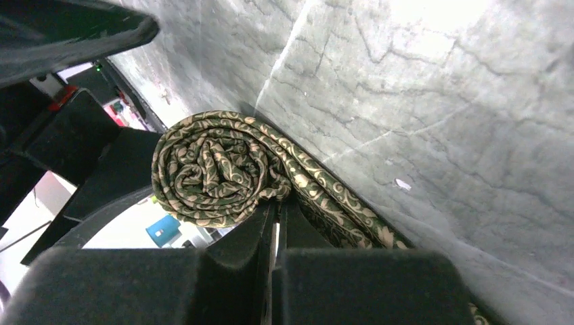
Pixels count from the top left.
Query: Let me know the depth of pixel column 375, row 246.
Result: 9.7 centimeters
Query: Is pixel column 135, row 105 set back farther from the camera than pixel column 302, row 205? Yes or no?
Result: yes
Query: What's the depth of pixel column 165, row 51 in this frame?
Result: 18.2 centimeters
